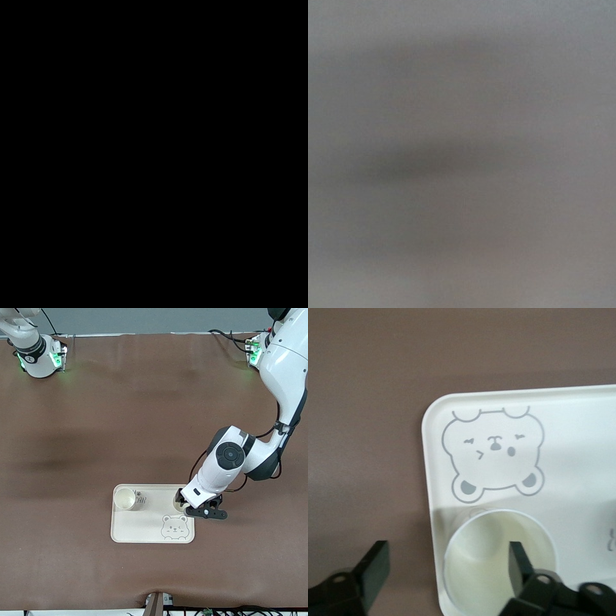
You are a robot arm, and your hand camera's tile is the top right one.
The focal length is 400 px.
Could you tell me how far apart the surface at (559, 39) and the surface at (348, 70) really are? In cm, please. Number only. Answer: 23.2
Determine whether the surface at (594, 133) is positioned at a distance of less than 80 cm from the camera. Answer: Yes.
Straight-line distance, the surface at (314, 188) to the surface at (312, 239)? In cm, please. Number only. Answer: 7.8
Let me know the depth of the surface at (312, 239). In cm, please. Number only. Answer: 54.5
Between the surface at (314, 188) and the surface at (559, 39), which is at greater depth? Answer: surface at (314, 188)
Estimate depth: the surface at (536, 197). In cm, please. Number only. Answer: 48.2
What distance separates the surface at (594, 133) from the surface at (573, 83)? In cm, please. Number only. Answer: 6.3
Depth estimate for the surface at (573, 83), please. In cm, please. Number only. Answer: 43.0
